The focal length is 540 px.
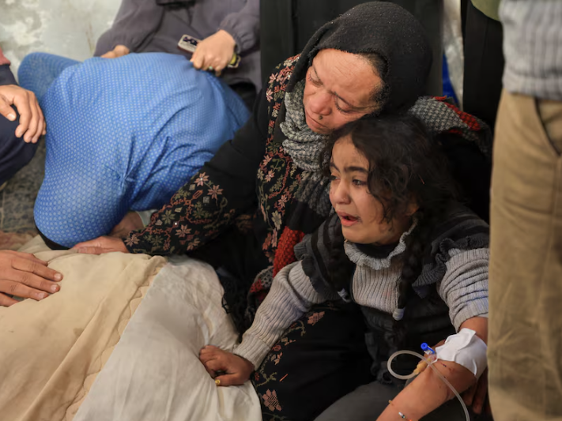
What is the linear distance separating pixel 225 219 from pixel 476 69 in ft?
2.22

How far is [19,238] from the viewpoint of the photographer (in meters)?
1.42

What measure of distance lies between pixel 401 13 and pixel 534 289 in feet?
2.30

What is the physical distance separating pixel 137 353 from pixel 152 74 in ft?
2.42

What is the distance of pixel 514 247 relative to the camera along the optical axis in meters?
0.49

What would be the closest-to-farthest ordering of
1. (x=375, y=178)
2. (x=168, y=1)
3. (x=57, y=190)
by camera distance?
(x=375, y=178), (x=57, y=190), (x=168, y=1)

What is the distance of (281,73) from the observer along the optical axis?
1.26 m

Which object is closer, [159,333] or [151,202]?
[159,333]

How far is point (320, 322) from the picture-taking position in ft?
3.81

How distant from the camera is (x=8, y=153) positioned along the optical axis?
1.37m

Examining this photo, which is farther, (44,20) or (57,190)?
(44,20)

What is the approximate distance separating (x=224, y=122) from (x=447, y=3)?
25.0 inches

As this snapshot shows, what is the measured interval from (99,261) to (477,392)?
832 millimetres

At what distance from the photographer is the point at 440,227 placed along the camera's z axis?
96 centimetres

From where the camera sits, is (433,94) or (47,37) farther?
(47,37)

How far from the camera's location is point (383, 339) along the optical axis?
1106 millimetres

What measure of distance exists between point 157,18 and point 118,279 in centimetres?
95

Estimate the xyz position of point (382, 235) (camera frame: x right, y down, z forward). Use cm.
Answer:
(18, 4, 96)

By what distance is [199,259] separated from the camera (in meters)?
1.43

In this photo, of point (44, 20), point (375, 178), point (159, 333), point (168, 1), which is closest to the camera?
point (375, 178)

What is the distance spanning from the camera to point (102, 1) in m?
2.02

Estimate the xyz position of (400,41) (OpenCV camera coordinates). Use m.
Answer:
(0.22, -0.31, 0.99)

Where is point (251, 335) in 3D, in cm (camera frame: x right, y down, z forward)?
(-6, 27, 119)
